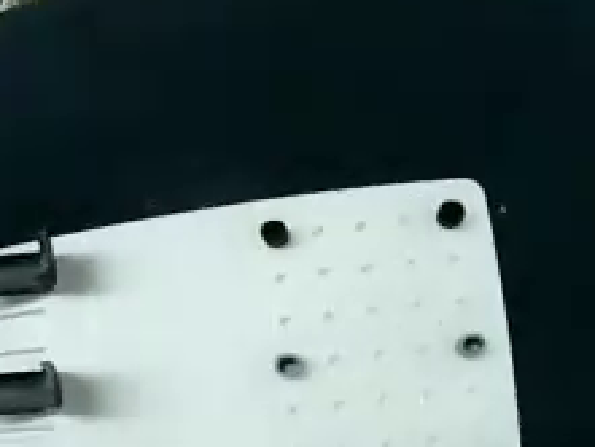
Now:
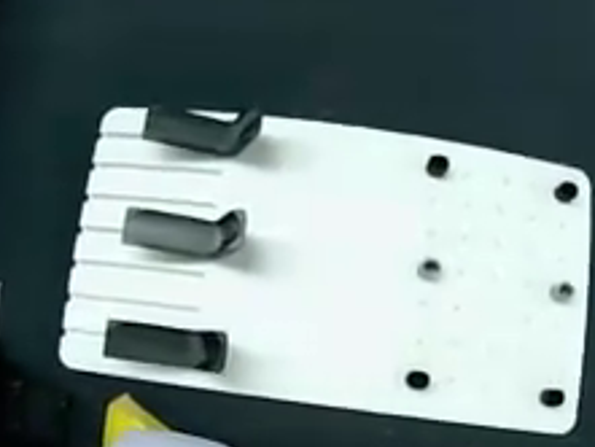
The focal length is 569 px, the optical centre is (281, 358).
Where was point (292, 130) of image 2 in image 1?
[106, 241]
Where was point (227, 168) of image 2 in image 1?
[49, 304]
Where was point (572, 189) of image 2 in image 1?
[456, 209]
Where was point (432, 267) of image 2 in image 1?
[292, 363]
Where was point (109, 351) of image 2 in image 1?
out of view
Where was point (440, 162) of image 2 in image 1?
[276, 229]
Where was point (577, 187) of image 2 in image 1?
[463, 203]
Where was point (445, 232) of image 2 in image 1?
[302, 314]
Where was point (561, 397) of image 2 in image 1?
out of view
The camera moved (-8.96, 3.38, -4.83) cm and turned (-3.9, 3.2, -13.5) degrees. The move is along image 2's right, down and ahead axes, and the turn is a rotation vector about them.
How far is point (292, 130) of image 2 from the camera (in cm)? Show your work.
In image 1: (106, 241)
Lens distortion: too large to triangulate
Estimated depth ≈ 30.8 cm
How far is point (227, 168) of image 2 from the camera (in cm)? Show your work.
In image 1: (49, 304)
Lens distortion: too large to triangulate
Estimated depth ≈ 30.9 cm
